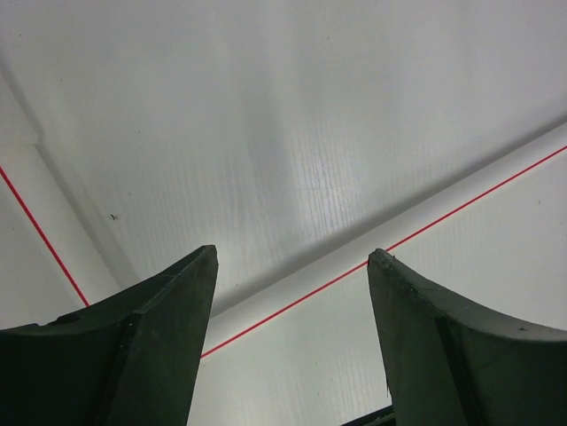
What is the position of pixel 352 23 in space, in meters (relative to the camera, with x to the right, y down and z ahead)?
(0.046, -0.136, 0.246)

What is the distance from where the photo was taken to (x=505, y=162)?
0.297 m

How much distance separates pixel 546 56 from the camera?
30.0cm

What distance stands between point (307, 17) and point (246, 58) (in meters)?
0.052

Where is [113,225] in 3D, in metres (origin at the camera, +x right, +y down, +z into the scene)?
(-0.112, 0.008, 0.222)

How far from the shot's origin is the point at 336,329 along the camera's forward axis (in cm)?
28.4

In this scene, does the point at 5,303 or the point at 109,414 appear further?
the point at 5,303

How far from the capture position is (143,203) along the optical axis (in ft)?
0.739

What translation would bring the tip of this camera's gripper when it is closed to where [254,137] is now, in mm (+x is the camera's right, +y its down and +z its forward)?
(-24, -72, 90)

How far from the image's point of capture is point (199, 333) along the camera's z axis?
12.7 cm

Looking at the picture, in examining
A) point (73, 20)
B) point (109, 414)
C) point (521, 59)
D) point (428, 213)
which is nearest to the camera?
point (109, 414)

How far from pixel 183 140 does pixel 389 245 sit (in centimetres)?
16.4

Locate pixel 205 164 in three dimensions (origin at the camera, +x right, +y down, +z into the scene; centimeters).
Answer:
(-5.5, -3.3, 23.3)

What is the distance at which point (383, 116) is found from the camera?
26.4 centimetres

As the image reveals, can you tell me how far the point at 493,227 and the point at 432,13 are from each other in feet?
0.622

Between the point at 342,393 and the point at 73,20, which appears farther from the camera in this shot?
the point at 342,393

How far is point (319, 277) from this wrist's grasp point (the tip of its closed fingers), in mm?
106

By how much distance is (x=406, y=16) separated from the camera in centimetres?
25.7

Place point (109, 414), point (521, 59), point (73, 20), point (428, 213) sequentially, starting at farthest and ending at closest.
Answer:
point (521, 59), point (428, 213), point (73, 20), point (109, 414)

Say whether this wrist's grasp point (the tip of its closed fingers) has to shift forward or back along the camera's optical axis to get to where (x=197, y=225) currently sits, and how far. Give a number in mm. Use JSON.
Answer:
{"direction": "forward", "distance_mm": 88}

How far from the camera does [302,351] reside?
27.8cm

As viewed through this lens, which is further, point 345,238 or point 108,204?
point 345,238

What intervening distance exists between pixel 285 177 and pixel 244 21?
106 millimetres

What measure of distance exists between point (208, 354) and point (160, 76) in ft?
0.601

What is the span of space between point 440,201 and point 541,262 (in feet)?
0.504

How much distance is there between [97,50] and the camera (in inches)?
8.03

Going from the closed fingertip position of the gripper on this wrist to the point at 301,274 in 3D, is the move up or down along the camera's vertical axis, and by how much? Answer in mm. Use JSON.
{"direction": "down", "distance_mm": 26}
